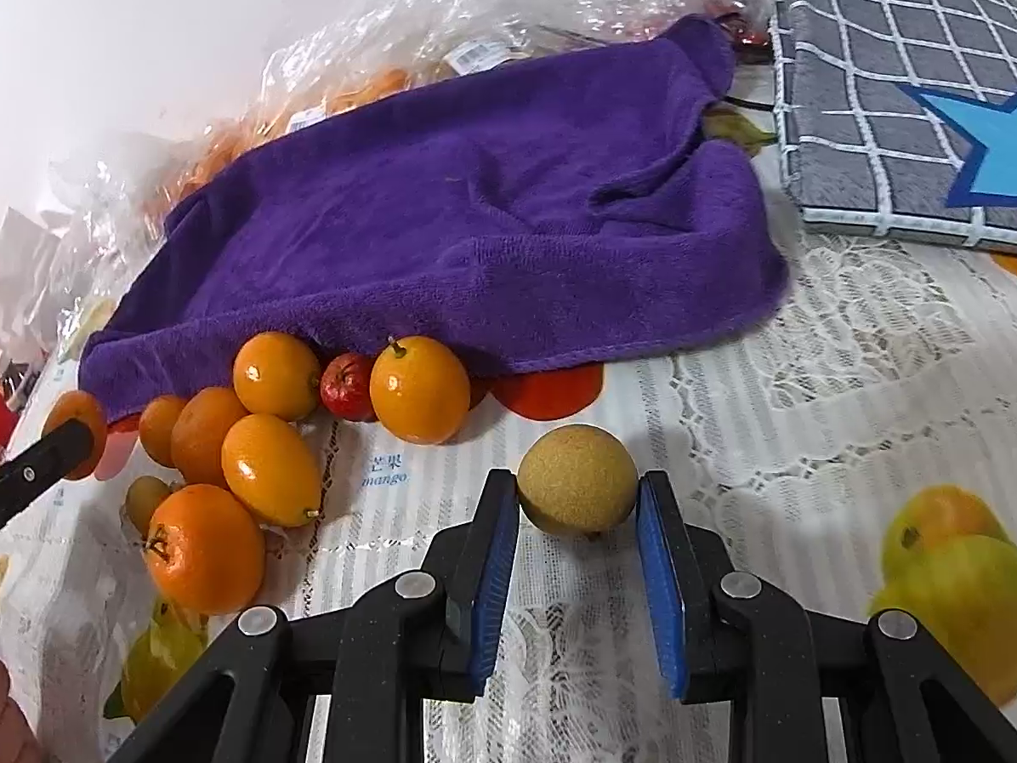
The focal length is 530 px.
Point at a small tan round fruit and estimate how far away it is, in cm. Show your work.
Position in the image: (578, 478)
Edge pixels: (519, 488), (636, 471)
Size in the image = sqrt((636 - 519)^2 + (488 - 471)^2) = 118 px
Physical size: about 2.6 cm
Depth = focal length * physical size / size in the image = 530 * 2.6 / 118 = 11.7 cm
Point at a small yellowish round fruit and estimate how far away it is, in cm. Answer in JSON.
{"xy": [271, 470], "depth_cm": 13.9}
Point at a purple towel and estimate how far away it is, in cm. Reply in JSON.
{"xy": [546, 213], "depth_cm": 21.9}
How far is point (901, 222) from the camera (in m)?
0.161
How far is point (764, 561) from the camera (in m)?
0.116
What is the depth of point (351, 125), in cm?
31.3
